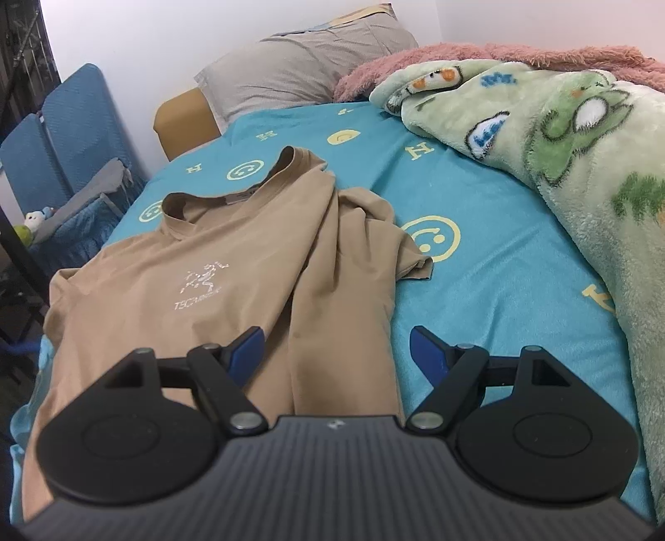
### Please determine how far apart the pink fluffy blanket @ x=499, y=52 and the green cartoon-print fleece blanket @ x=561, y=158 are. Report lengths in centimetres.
36.8 centimetres

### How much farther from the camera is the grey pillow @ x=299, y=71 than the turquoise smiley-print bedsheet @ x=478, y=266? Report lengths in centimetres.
48.5 centimetres

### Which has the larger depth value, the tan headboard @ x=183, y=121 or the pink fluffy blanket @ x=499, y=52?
the tan headboard

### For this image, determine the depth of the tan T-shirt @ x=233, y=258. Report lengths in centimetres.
29.3 centimetres

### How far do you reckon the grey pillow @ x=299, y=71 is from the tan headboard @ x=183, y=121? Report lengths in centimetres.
40.6 centimetres

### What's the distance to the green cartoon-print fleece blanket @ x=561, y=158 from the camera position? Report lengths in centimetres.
22.3 centimetres

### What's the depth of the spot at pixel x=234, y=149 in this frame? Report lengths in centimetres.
64.7 centimetres

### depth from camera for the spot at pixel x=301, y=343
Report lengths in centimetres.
20.3 centimetres

